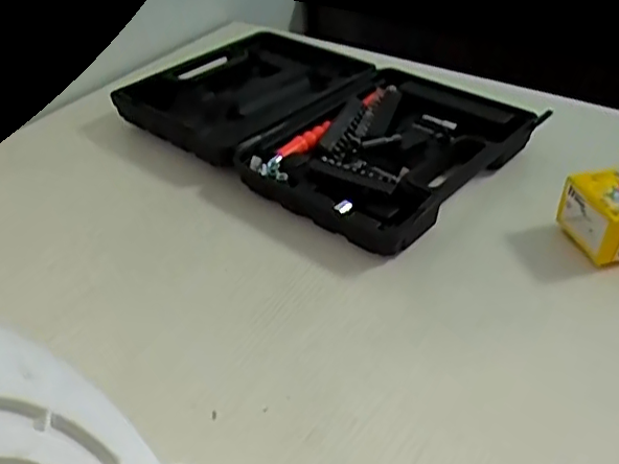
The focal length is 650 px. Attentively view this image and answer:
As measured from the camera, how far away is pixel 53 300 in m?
0.449

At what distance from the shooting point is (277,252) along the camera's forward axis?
47.8cm

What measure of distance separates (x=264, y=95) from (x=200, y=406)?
376mm

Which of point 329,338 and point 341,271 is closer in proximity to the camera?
point 329,338

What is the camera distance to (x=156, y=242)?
0.496 metres

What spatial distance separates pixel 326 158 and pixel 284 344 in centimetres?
18.5

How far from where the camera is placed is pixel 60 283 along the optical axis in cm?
46.3

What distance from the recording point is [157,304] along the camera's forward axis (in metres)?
0.441

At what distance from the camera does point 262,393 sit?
14.80 inches

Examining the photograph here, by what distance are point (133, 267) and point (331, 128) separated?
217mm

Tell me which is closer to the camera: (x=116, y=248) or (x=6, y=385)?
(x=6, y=385)

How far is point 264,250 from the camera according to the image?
1.577 ft

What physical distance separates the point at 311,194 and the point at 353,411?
7.74 inches

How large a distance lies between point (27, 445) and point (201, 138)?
0.424 metres

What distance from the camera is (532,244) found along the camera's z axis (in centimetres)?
49.0

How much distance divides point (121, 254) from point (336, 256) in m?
0.162

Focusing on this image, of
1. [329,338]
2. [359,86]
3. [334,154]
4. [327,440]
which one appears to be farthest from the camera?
[359,86]

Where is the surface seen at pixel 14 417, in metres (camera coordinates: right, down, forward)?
(-0.071, 0.045, 0.155)

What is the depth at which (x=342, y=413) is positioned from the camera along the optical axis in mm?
363

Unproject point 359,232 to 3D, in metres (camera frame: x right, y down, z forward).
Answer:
(0.036, 0.000, 0.466)

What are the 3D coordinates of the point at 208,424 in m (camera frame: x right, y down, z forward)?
(-0.057, 0.108, 0.362)

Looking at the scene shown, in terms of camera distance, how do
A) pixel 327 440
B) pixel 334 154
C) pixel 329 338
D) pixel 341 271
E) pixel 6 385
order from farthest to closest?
pixel 334 154 → pixel 341 271 → pixel 329 338 → pixel 327 440 → pixel 6 385

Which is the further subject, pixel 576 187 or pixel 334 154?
pixel 334 154
